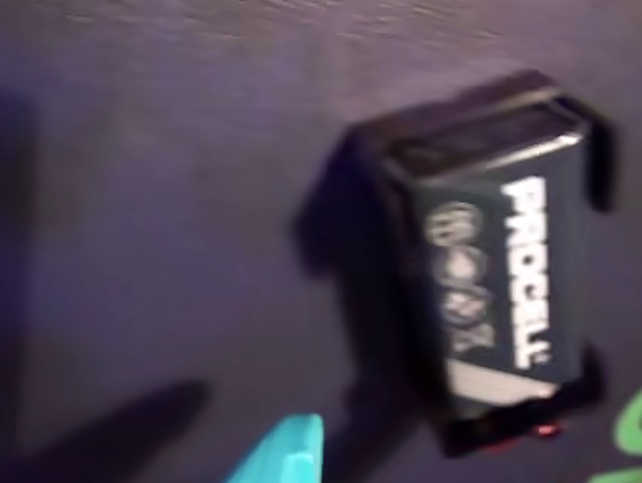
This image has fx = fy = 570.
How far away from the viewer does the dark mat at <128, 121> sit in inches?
4.6
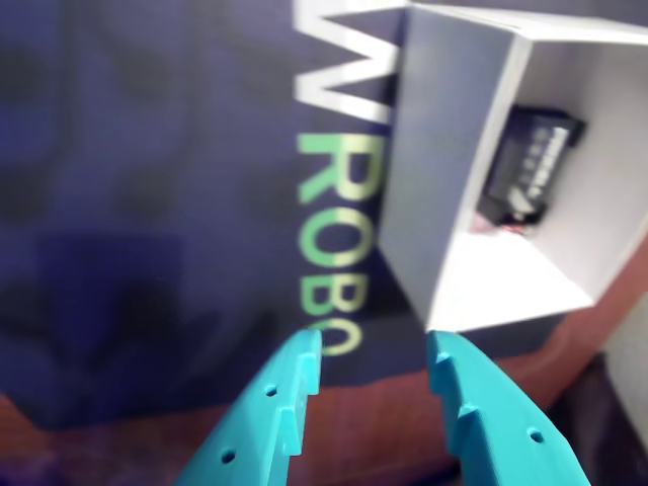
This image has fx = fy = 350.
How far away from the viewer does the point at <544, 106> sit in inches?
7.8
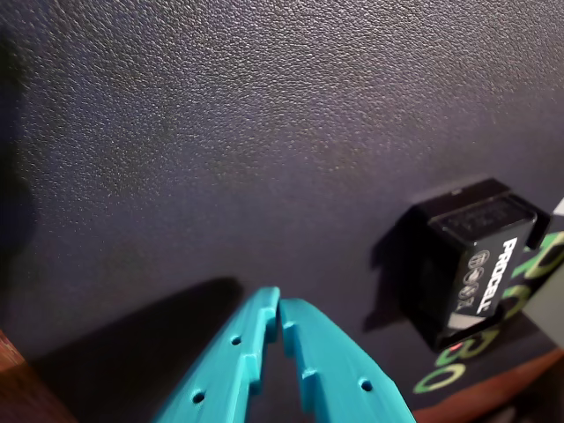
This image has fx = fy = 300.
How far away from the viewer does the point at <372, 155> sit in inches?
4.9
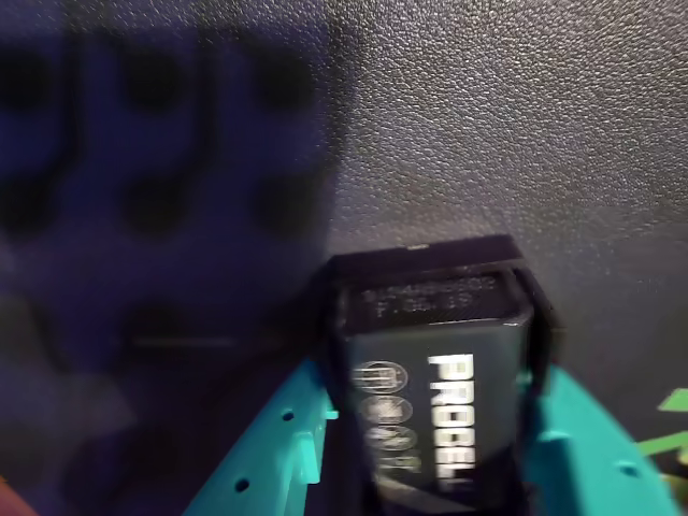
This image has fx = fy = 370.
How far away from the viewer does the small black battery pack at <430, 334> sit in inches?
3.3
